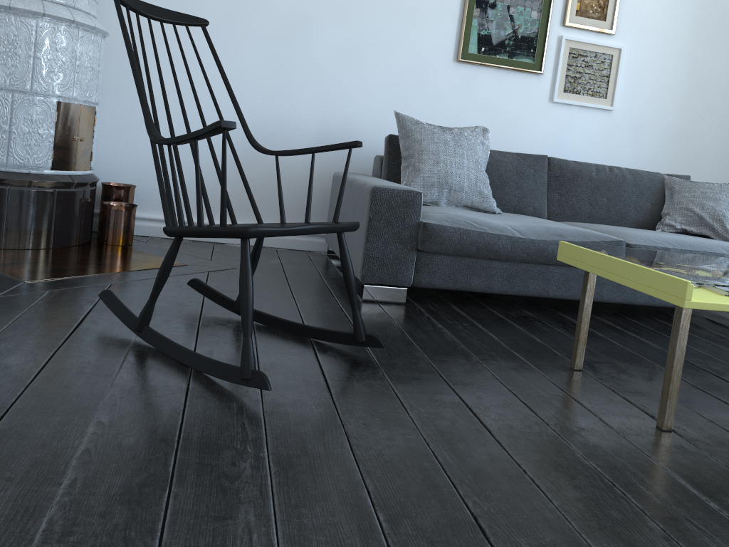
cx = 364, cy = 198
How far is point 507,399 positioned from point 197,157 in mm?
1038

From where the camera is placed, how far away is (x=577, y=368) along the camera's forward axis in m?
2.01

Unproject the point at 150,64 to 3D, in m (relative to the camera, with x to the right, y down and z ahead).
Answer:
(-1.16, -0.73, 3.40)

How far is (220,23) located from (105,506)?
2882mm

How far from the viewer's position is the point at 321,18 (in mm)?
3561

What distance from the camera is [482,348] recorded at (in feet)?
6.95

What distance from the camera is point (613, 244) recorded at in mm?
2748

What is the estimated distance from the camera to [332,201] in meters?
3.44

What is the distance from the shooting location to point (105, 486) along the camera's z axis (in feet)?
3.45

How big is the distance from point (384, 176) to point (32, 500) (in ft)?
8.19

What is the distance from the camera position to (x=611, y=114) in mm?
3991

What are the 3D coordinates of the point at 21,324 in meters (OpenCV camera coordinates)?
(-0.98, 0.36, 1.79)

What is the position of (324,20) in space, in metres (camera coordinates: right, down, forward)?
(-0.22, -1.01, 3.57)

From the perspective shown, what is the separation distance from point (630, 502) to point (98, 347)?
133cm

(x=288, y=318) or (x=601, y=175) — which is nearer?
(x=288, y=318)

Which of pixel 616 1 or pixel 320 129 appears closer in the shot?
pixel 320 129

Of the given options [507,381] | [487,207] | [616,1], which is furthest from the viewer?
[616,1]

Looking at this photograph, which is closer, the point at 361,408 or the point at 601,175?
the point at 361,408

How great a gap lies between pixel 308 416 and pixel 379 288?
3.92ft

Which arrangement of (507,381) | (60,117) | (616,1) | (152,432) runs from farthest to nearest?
(616,1)
(60,117)
(507,381)
(152,432)

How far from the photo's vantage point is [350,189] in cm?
296

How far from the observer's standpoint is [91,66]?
2.93 m

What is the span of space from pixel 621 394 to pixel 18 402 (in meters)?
1.56
